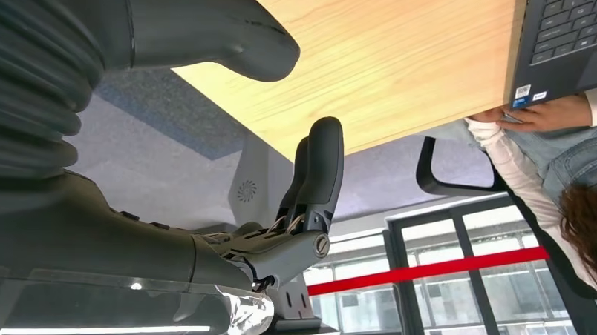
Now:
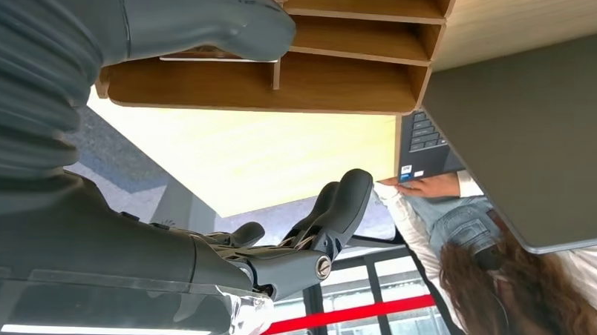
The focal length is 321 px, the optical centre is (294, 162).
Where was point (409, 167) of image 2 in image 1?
[527, 87]
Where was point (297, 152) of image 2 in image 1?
[380, 83]
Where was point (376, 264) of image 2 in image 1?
[465, 217]
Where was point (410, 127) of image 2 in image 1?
[535, 27]
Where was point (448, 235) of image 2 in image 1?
[572, 176]
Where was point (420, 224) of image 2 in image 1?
[529, 165]
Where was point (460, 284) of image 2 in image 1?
[595, 234]
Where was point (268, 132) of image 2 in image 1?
[345, 60]
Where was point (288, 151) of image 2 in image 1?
[370, 83]
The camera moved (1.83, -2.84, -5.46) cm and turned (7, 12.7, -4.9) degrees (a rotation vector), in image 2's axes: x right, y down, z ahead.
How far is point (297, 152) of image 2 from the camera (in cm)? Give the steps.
In image 1: (380, 83)
Lens distortion: small
Without the rotation = (380, 83) rotated by (-7, -12.7, 4.9) degrees = (310, 130)
Shift in y = 130 − 152 = -22 px
Pixels from centre = 130 − 162 = -32 px
Depth = (focal length × move down − pixels from centre × move ahead) / shift = (321 × (-2.84) − (-32) × (-5.46)) / (-22) = (-911.64 − 174.72) / (-22) = -1086.36 / (-22) = 49.4 cm
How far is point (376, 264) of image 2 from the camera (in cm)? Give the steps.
In image 1: (465, 217)
Lens distortion: small
Without the rotation = (465, 217) rotated by (-7, -12.7, 4.9) degrees = (379, 263)
Shift in x = 379 − 376 = 3 px, too small to triangulate
Estimated depth ≈ 332.2 cm
